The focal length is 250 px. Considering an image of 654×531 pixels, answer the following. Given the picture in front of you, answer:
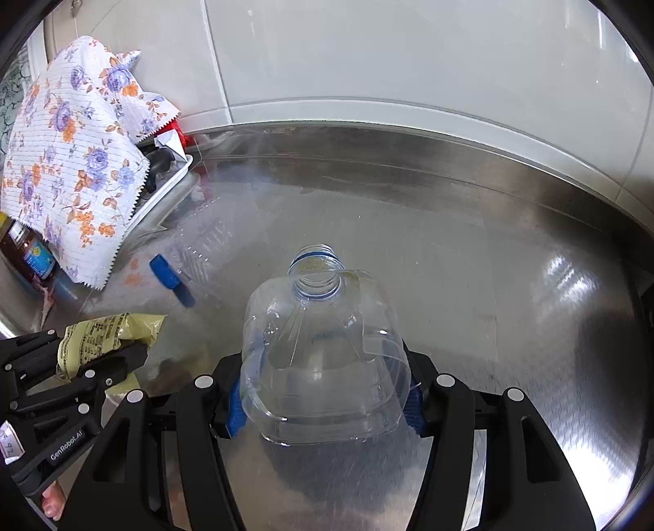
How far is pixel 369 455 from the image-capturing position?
0.112 metres

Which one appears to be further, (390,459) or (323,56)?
(323,56)

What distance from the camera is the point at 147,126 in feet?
0.841

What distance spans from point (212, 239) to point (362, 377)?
206 millimetres

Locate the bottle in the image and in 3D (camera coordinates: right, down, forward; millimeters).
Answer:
(322,347), at (-1, 26, 81)

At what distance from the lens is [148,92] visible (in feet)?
0.813

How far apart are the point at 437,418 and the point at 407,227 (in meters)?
0.178

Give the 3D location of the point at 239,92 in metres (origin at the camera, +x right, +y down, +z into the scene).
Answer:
(-0.114, -0.233, 0.256)

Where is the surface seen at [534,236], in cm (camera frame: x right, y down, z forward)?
(22.2, -3.5, 19.9)

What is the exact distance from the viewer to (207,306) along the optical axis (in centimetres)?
18.1

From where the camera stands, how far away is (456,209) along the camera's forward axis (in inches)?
8.92

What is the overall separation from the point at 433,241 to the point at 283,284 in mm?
158

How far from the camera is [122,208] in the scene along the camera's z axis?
22.1 cm

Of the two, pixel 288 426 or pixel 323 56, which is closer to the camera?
pixel 288 426

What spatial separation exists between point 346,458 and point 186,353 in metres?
0.130

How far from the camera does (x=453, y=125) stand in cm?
22.0

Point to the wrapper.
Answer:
[102, 337]

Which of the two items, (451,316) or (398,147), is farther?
(398,147)

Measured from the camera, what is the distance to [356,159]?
0.287m
